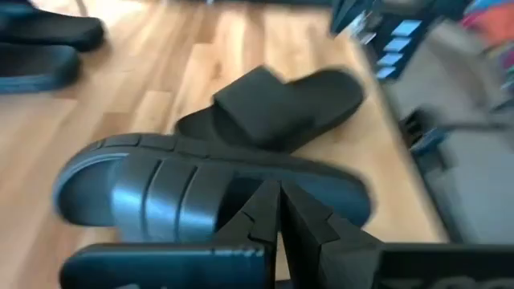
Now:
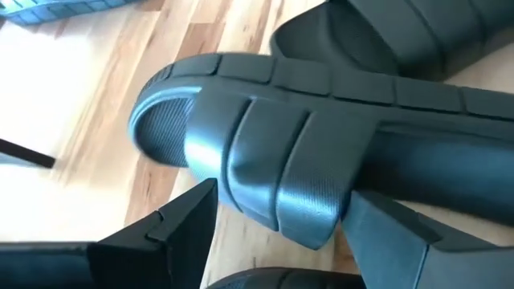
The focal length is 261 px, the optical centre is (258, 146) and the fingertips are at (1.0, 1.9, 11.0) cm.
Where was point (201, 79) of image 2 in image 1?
[128, 148]
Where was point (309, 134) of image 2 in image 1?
[197, 175]
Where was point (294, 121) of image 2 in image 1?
[188, 169]
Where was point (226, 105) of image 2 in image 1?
[145, 163]
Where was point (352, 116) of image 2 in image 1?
[221, 166]
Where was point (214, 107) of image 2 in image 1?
[138, 164]
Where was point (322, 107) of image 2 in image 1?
[204, 164]
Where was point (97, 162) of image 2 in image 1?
out of view
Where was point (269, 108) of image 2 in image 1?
[173, 162]
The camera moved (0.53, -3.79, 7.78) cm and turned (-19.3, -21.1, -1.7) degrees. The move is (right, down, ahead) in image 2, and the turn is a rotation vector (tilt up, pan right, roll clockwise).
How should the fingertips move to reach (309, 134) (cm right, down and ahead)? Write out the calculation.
Match in image 1: (197, 175)
Lens distortion: small
Without the rotation = (197, 175) rotated by (19.3, 21.1, 1.7) degrees = (296, 85)
Shift in y = 85 - 134 = -49 px
Pixels from centre = 85 - 146 = -61 px
Depth = (focal length * move down - pixels from centre * move ahead) / shift = (261 * (-3.79) - (-61) * 7.78) / (-49) = (-989.19 - (-474.58)) / (-49) = -514.61 / (-49) = 10.5 cm
Right of the camera = (x - centre x) * depth / focal length = (309 - 258) * 10.5 / 261 = 2.1 cm
Down from the camera = (y - centre y) * depth / focal length = (134 - 146) * 10.5 / 261 = -0.5 cm
From the fingertips = (right, down, depth) - fingertips = (2.1, -0.5, 10.5) - (1.0, 1.9, 11.0) = (1.1, -2.4, -0.5) cm
Between the fingers? no
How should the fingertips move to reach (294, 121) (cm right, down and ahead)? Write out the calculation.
Match in image 1: (188, 169)
Lens distortion: small
Without the rotation = (188, 169) rotated by (19.3, 21.1, 1.7) degrees = (287, 79)
Shift in y = 79 - 121 = -42 px
Pixels from centre = 79 - 146 = -67 px
Depth = (focal length * move down - pixels from centre * move ahead) / shift = (261 * (-3.79) - (-67) * 7.78) / (-42) = (-989.19 - (-521.26)) / (-42) = -467.93 / (-42) = 11.1 cm
Right of the camera = (x - centre x) * depth / focal length = (294 - 258) * 11.1 / 261 = 1.5 cm
Down from the camera = (y - centre y) * depth / focal length = (121 - 146) * 11.1 / 261 = -1.1 cm
From the fingertips = (right, down, depth) - fingertips = (1.5, -1.1, 11.1) - (1.0, 1.9, 11.0) = (0.5, -3.0, 0.1) cm
Between the fingers? no
